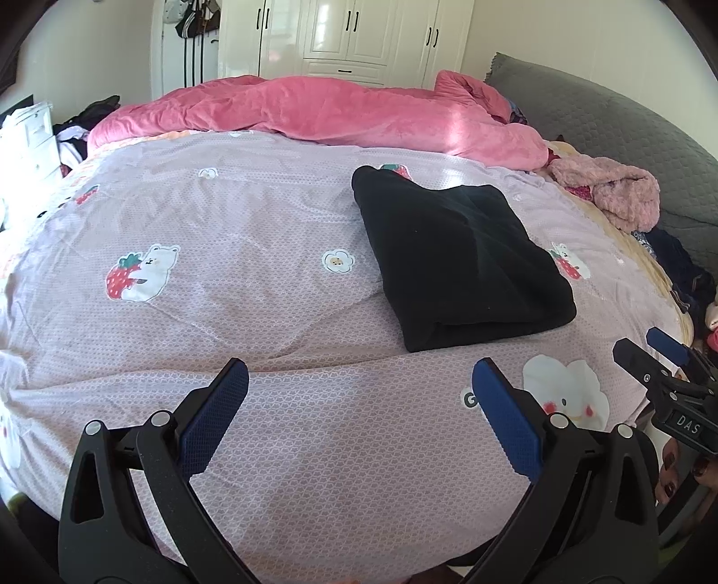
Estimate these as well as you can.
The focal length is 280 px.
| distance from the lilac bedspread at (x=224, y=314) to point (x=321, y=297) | 8.7 cm. |
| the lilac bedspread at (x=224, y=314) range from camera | 21.0 cm. |
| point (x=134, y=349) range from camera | 16.4 cm. |
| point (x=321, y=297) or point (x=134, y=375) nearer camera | Point (x=134, y=375). |
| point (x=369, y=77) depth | 209.1 cm. |
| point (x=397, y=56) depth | 196.0 cm. |
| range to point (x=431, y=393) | 18.5 cm. |
